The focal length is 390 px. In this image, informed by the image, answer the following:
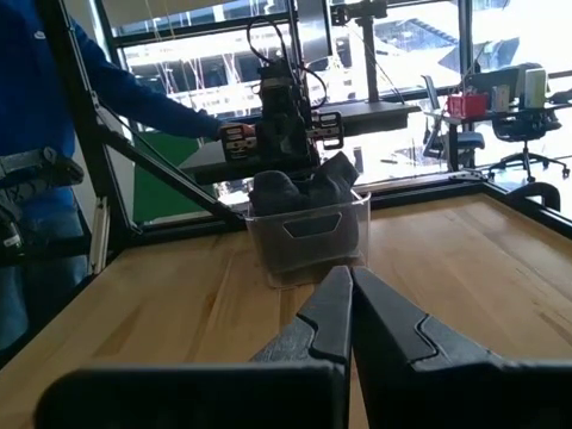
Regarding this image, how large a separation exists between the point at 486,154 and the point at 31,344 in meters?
4.009

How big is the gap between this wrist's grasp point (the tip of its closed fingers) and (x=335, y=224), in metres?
0.390

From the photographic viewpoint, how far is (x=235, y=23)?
363.0cm

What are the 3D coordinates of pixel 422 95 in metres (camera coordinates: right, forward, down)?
(1.333, 3.659, -1.156)

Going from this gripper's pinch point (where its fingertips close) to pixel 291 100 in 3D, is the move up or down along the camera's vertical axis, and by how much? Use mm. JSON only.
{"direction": "up", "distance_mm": 187}

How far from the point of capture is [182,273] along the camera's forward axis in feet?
2.065

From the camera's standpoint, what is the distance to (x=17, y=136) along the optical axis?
81.1cm

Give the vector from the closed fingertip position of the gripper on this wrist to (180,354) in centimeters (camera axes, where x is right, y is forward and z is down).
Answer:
(-13.2, 31.6, 13.2)

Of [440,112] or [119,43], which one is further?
[119,43]

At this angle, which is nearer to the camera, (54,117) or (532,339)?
(532,339)

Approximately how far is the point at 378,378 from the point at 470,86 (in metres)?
2.801

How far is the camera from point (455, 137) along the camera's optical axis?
276.2cm

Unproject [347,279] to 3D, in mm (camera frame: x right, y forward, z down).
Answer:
(15, 93, 16)

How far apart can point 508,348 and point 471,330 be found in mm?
39

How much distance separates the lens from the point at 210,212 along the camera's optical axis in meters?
0.783

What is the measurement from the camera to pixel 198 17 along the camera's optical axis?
363.9 cm

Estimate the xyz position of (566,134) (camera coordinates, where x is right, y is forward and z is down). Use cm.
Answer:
(280.8, 361.5, -80.7)

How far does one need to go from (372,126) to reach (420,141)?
2517mm

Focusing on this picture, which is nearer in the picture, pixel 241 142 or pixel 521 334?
pixel 521 334

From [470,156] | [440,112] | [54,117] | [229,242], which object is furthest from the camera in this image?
[470,156]

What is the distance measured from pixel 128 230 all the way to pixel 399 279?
549 mm

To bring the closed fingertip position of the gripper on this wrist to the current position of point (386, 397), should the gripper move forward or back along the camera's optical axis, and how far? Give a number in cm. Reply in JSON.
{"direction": "back", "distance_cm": 3.8}

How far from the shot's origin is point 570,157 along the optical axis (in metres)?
3.625

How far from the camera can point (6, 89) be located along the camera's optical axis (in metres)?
0.791

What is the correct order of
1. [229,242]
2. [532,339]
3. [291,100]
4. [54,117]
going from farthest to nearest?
[54,117], [229,242], [291,100], [532,339]

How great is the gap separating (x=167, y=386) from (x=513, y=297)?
462mm

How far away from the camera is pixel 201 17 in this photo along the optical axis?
11.939 feet
